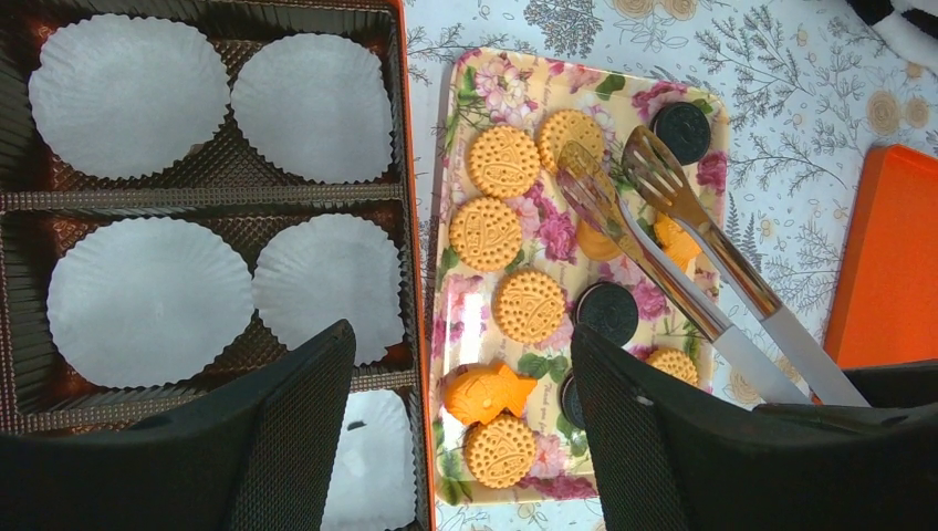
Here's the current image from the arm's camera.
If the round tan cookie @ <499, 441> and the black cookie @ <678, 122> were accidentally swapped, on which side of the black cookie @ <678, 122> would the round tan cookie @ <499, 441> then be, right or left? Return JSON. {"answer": "right"}
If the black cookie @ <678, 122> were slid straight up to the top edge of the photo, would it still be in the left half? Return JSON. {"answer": "no"}
